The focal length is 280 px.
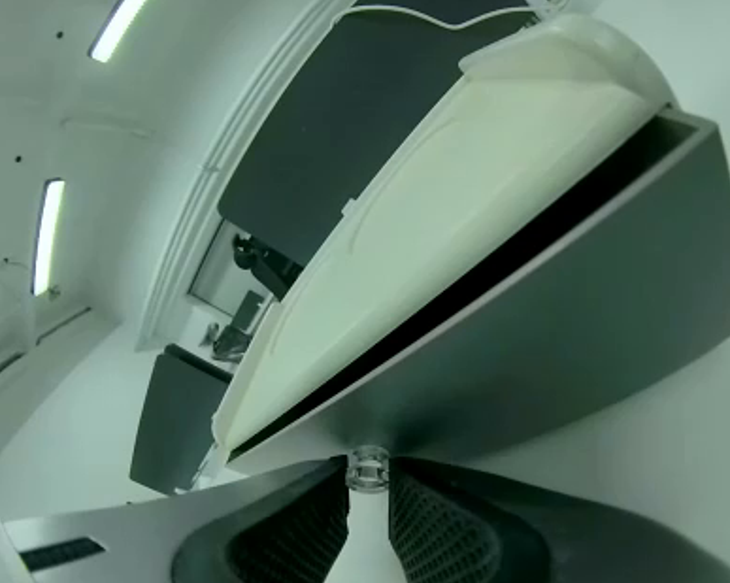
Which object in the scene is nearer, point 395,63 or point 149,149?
point 395,63

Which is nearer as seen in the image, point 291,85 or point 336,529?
point 336,529

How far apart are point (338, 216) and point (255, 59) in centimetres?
323.7

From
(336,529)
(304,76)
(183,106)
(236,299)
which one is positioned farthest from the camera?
(236,299)

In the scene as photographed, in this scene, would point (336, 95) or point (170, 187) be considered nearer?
point (336, 95)

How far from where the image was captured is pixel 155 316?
11.340 feet

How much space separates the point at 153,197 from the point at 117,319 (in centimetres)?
194.4

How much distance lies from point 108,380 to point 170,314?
4.124ft

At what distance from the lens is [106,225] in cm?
281.7

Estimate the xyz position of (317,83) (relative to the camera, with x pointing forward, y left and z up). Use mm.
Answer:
(399, 75, 334)

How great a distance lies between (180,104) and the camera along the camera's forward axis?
8.253ft

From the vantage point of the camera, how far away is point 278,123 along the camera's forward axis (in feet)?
1.381

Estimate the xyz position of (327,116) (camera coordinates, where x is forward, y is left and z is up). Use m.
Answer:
(0.422, 0.061, 0.286)

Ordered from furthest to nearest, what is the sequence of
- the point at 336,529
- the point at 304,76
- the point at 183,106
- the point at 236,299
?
the point at 236,299
the point at 183,106
the point at 304,76
the point at 336,529

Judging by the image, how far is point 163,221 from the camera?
2.980 meters

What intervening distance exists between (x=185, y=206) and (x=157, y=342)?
7.115 feet

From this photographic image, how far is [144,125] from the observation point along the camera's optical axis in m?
2.506

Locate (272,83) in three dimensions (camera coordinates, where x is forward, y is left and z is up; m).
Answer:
(2.574, 0.968, 2.207)

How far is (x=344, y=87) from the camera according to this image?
0.405m

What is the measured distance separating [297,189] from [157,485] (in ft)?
3.895

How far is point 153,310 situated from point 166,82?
2.840 metres

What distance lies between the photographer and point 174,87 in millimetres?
2421

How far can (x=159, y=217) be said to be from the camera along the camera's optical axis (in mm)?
2951
